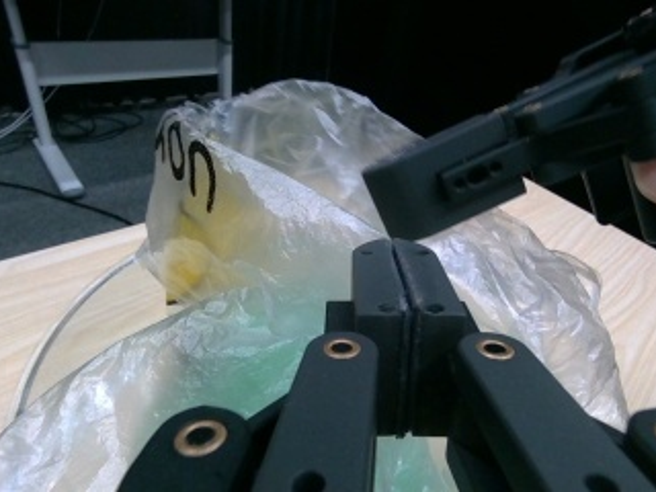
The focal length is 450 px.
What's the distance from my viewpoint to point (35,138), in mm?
Point (35,138) sits about 1824 millimetres away.

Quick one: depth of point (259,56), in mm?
Its depth is about 2451 millimetres.

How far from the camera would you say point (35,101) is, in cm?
Approximately 162.1 centimetres.

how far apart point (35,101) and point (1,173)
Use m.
I get 0.284 metres.

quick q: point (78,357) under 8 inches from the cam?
Nope.

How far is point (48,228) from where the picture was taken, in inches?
Depth: 55.8 inches.

